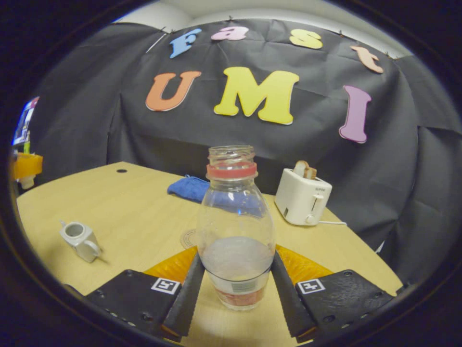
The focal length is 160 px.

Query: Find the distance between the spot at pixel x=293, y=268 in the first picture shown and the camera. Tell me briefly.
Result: The spot at pixel x=293, y=268 in the first picture shown sits about 0.083 metres away.
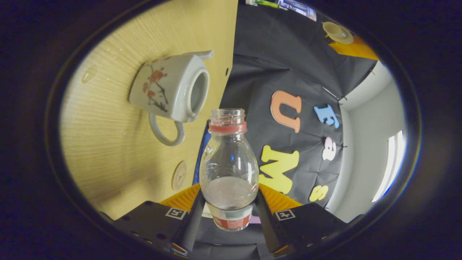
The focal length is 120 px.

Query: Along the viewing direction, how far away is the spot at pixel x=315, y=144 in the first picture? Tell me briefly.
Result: It's about 0.571 metres away.
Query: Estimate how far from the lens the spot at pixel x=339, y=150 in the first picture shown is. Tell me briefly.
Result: The spot at pixel x=339, y=150 in the first picture shown sits about 0.540 metres away.
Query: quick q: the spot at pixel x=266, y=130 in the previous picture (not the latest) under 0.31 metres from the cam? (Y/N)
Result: N.
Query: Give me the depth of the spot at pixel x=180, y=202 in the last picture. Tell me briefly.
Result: It's 0.082 metres away.
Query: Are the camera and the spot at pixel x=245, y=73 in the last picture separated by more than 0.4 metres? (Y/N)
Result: Y.
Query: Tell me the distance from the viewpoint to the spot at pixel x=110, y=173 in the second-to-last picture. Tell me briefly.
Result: Its depth is about 0.571 metres.
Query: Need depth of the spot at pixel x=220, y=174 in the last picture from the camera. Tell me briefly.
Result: 0.093 metres from the camera.
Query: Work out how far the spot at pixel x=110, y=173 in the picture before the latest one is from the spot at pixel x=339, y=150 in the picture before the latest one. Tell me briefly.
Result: It's about 1.057 metres.
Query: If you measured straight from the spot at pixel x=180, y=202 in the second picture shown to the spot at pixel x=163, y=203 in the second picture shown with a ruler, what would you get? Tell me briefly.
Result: Close to 0.018 metres.
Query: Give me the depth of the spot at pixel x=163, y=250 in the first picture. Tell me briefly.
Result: The depth is 0.237 metres.
